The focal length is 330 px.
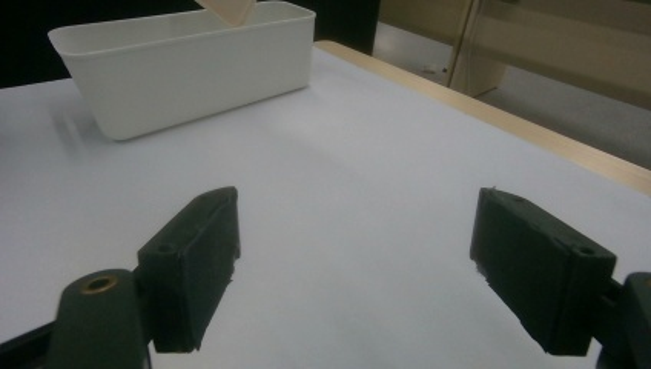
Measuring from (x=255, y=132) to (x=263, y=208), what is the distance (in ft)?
0.399

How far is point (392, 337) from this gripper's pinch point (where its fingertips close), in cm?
12.8

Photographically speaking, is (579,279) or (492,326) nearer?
(579,279)

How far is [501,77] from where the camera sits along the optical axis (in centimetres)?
212.3

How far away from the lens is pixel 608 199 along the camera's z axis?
304mm

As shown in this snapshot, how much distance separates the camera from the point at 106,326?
0.161 ft

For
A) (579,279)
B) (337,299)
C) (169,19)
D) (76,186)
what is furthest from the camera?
(169,19)

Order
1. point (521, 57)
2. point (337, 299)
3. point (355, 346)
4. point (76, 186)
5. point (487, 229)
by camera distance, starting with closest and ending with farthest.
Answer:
point (487, 229)
point (355, 346)
point (337, 299)
point (76, 186)
point (521, 57)

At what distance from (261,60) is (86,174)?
0.219 metres

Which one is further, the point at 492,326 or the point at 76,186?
the point at 76,186

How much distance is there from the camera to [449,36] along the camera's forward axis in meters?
1.727

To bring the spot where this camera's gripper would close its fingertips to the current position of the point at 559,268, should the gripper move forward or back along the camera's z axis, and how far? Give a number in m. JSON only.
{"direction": "back", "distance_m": 0.043}

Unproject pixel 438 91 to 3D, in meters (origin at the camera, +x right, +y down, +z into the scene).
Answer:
(0.179, -0.147, 0.528)

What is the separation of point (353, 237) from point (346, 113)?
20.3 centimetres

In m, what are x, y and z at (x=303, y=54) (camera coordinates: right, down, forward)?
(-0.028, -0.166, 0.427)

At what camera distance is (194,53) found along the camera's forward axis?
0.343m

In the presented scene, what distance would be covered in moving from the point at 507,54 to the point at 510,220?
179.5cm

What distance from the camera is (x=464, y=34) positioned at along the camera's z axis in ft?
5.449

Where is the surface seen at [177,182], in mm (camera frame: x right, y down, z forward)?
(-135, -2, 305)

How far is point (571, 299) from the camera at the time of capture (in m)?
0.069

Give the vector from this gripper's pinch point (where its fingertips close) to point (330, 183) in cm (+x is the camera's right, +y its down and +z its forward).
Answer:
(-0.3, -0.7, 19.8)

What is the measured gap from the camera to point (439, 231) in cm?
26.8

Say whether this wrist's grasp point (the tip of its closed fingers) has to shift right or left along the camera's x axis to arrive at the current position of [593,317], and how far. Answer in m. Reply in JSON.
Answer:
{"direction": "right", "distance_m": 0.047}

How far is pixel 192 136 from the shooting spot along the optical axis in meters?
0.364

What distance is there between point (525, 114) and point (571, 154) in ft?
5.798

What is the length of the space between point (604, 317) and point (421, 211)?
0.723ft
